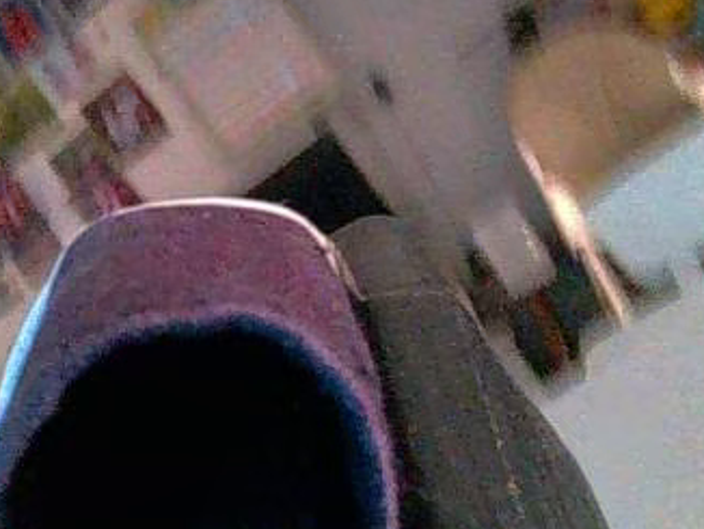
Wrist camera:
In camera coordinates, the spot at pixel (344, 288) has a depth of 7.3 cm.
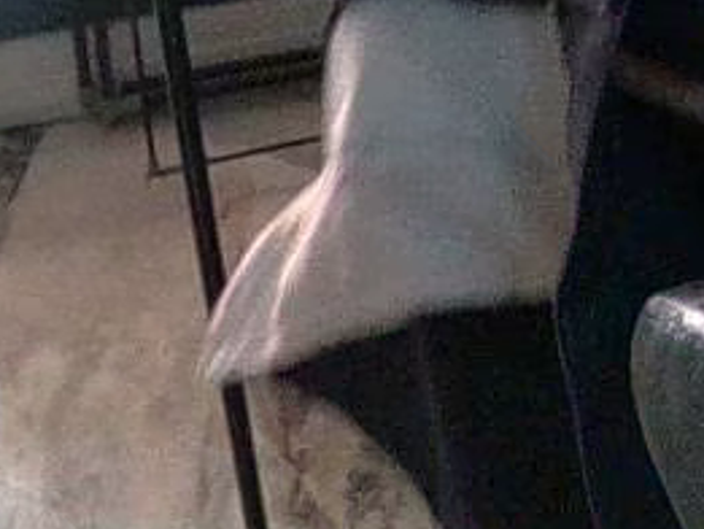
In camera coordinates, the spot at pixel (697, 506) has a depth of 9.6 cm.
